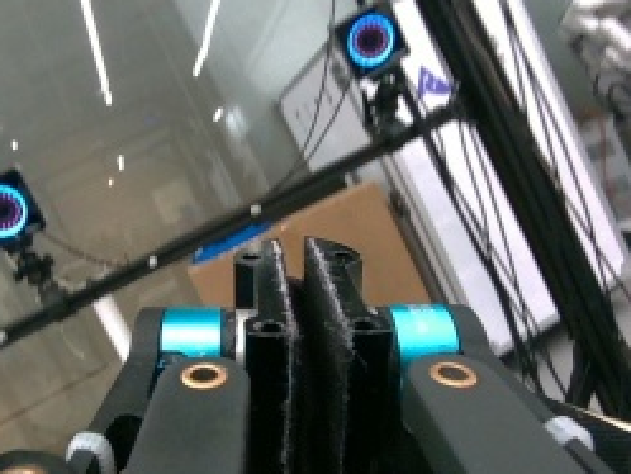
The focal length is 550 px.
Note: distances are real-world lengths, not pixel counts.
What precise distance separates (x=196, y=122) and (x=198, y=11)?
54.0cm

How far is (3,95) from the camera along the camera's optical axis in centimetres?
238.1

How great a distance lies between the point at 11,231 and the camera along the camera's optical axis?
969mm

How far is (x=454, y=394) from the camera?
0.222 ft

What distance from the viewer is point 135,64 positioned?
2556mm

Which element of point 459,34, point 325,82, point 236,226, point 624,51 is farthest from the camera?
point 624,51

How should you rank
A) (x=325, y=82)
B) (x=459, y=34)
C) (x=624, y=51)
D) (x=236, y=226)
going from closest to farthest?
(x=236, y=226) < (x=459, y=34) < (x=325, y=82) < (x=624, y=51)

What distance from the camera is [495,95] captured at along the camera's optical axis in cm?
133.4

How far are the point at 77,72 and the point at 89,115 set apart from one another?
0.686 feet

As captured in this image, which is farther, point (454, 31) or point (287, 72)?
point (287, 72)

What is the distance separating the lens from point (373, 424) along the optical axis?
0.266ft

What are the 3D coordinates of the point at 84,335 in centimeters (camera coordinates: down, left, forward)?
(45.8, 106.7, 241.8)

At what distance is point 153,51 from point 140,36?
0.302 ft

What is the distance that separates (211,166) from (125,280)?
1606mm

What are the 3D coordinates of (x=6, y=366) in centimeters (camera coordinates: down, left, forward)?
(58.8, 140.3, 231.3)

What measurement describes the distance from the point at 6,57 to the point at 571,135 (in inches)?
95.00

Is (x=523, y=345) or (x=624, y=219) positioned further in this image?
(x=624, y=219)

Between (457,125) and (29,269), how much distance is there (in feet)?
3.510

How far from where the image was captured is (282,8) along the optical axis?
108.03 inches

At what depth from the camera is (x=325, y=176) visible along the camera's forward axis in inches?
48.56

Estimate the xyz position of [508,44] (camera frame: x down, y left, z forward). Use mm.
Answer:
(-709, -698, 2178)

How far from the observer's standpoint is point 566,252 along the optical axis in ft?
4.425

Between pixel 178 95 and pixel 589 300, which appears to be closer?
pixel 589 300
